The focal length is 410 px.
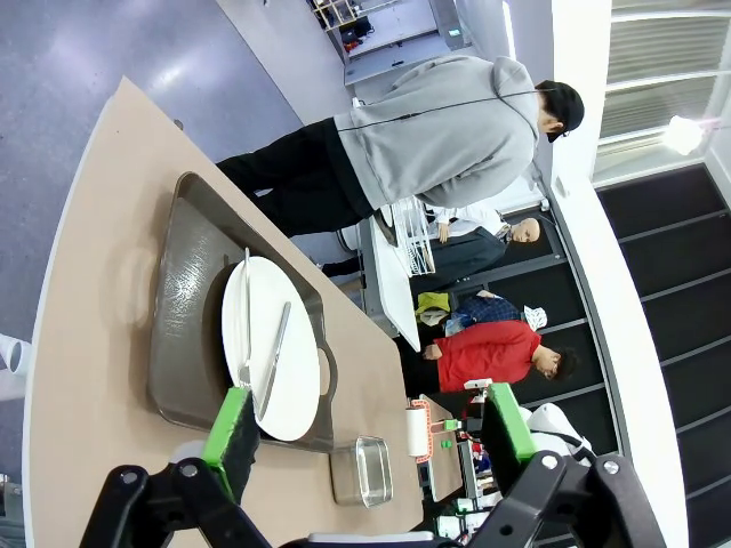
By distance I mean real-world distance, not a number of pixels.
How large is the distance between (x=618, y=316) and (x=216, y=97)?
3.72 metres

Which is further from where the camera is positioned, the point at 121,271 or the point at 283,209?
the point at 283,209

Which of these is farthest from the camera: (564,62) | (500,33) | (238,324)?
(500,33)

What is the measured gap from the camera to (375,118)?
3.939ft

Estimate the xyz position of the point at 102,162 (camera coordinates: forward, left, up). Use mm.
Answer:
(338, 257, 115)

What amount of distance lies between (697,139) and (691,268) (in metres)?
1.34

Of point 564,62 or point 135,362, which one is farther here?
point 564,62

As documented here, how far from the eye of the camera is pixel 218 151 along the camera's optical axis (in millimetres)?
2006

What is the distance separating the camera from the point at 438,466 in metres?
2.12

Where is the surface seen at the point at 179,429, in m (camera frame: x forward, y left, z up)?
(0.359, 0.181, -0.146)

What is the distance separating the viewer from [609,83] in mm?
2868

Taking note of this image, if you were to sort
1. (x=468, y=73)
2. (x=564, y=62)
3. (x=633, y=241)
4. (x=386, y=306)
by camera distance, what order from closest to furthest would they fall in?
(x=468, y=73) → (x=386, y=306) → (x=564, y=62) → (x=633, y=241)

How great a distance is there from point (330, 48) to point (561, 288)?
3.81 metres

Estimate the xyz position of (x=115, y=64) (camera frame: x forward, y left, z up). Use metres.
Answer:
(1.312, 1.016, 0.880)

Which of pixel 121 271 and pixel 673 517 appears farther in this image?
pixel 673 517

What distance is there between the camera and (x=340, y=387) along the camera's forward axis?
2.594 ft

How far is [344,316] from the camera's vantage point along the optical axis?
92.6 centimetres

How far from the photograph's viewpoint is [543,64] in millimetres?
2602

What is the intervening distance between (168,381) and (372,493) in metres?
0.54

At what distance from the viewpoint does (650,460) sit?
2.79 metres

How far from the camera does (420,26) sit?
14.574 ft

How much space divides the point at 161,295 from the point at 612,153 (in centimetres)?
450.6

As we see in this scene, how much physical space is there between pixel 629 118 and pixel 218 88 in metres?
3.59
